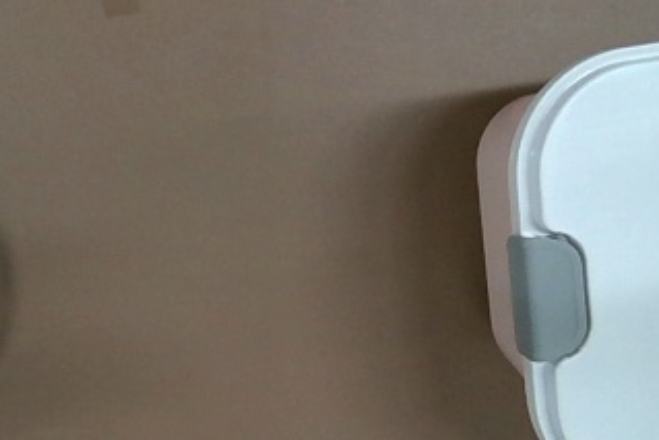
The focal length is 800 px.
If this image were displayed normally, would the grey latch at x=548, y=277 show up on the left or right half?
right
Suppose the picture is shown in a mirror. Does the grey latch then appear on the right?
no
